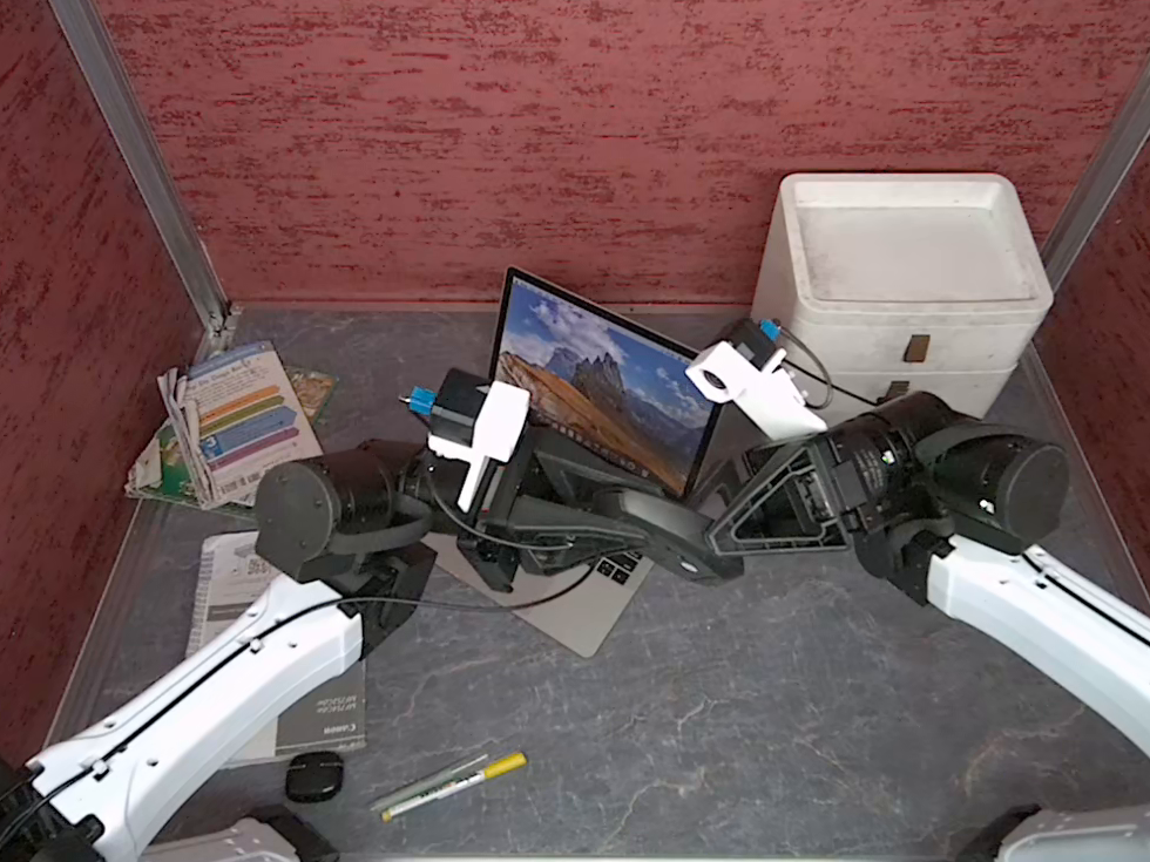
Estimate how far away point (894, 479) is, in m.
0.537
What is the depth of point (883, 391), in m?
0.984
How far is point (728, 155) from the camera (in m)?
1.067
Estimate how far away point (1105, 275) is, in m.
1.101
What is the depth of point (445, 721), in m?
0.861
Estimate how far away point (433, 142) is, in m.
1.056
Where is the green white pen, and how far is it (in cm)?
(452, 771), 81.9 cm
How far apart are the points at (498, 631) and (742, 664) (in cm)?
26.3
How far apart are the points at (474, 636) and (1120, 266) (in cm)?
91.3
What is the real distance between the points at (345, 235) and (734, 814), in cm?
85.6
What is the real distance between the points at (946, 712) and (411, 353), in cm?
78.5
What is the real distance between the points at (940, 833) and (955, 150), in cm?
77.7
